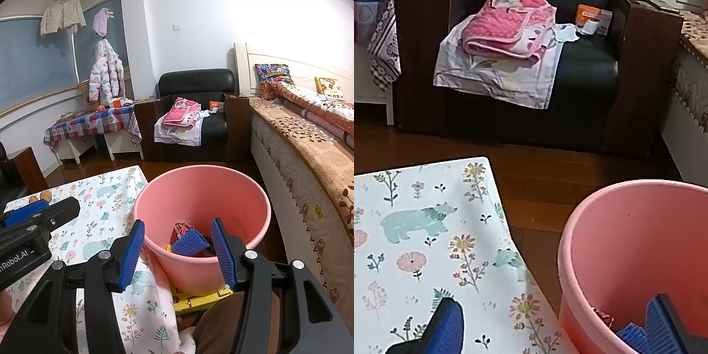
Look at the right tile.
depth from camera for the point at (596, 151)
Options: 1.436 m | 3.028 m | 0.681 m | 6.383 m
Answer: 1.436 m
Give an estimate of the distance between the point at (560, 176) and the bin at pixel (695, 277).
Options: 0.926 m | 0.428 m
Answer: 0.926 m
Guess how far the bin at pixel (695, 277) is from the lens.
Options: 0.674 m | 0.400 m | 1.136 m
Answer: 0.400 m
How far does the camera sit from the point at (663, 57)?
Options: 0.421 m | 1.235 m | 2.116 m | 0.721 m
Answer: 1.235 m
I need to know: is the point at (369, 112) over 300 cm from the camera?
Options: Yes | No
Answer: No
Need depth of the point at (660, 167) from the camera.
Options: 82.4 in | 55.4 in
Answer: 55.4 in
